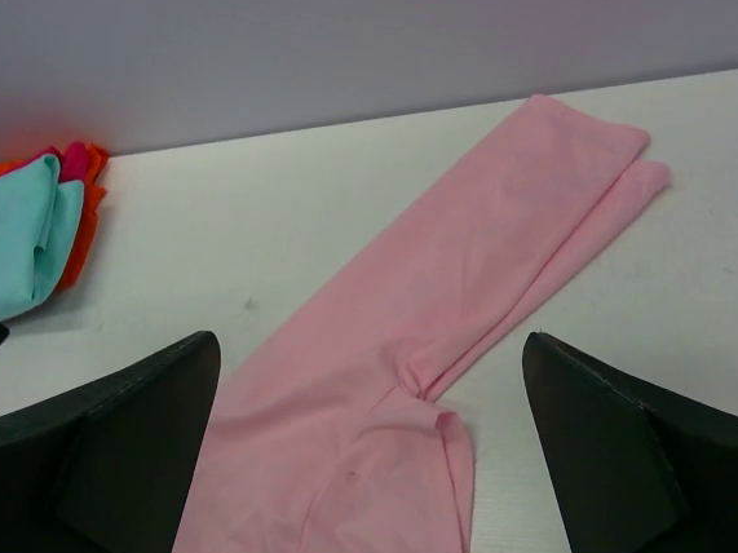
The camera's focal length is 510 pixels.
Operator: How much more remote from the camera is pixel [114, 271] than pixel [557, 525] in m? No need to be exact.
Robot: ~0.27 metres.
Operator: Work out how far pixel [114, 271] is from pixel [140, 353]. Use m. No need to be exact.
Robot: ~0.14 metres.
Operator: I'd like to know which is nearer the camera: pixel [126, 313] or pixel [723, 460].
Robot: Pixel [723, 460].
Operator: I'd like the distance from the camera to pixel [352, 237]. Use m. No need to be exact.
Robot: ~0.54 metres.
Operator: I'd like to know the distance between pixel [357, 93] and pixel [723, 460]. Use m. No need to be exact.
Robot: ~0.59 metres.
Operator: Can you tell how far pixel [140, 353] is from the camera in m? No need to be exact.
Robot: ~0.54 metres.
Operator: How much distance lies between pixel [557, 525] and pixel [126, 313], point to point in m? No need to be exact.
Robot: ~0.49 metres.
Operator: Is the separation between pixel [357, 93] and the camera under 0.3 metres? Write 1 for yes and 0 for no.
Robot: 0
